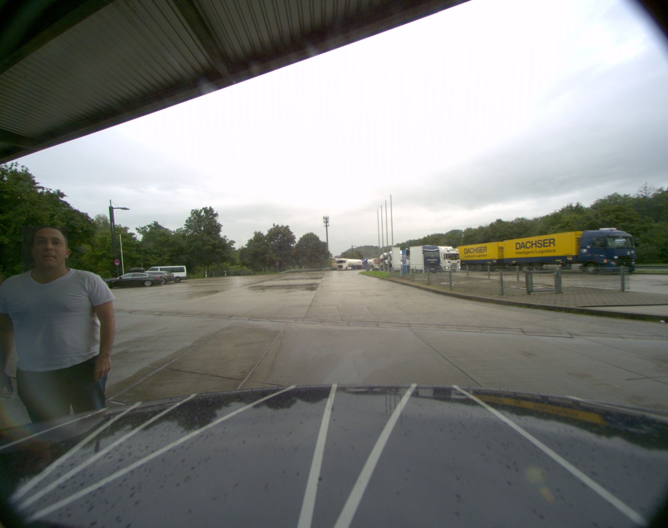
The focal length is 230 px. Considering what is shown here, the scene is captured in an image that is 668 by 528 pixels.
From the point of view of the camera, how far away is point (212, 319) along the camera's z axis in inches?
299

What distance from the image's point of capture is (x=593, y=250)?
66.6ft

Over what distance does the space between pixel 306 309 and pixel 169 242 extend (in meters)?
46.5

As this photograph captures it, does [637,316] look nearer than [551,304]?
Yes

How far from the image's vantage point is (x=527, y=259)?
2639 cm

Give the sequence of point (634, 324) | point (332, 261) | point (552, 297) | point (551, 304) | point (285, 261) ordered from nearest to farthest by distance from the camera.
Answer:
point (634, 324) < point (551, 304) < point (552, 297) < point (285, 261) < point (332, 261)

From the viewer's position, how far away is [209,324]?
7.14 m

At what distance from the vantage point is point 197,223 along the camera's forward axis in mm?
42931

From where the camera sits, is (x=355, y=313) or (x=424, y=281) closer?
(x=355, y=313)

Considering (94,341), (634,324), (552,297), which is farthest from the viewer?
(552,297)

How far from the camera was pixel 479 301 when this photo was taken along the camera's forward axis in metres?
8.76

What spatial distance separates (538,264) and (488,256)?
6566 mm

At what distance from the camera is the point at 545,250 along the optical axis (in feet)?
79.6

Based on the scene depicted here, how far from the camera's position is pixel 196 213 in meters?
42.3

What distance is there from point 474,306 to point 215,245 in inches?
1699

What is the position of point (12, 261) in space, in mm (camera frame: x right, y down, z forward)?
(-1923, -30, 1397)

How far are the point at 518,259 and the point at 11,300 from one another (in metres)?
35.1

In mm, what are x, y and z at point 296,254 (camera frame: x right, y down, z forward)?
(-9916, -3054, 60181)

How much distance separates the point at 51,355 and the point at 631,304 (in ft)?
40.6

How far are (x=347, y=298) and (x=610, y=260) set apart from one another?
23495 mm

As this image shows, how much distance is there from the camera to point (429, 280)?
13.6m

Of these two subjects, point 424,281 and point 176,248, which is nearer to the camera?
point 424,281

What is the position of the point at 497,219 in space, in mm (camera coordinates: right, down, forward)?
(37686, -10948, 54504)
